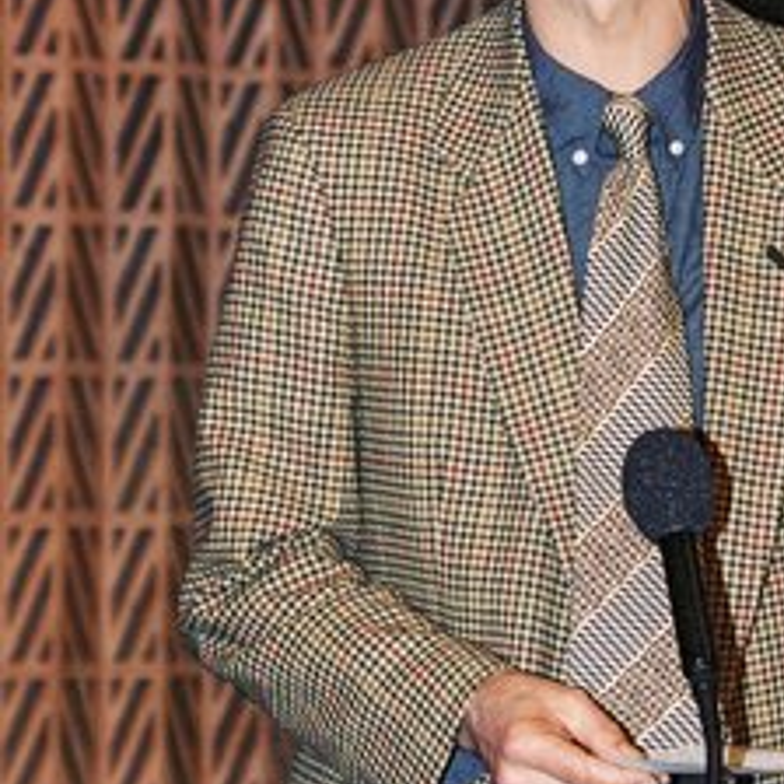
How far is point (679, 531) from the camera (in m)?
3.662
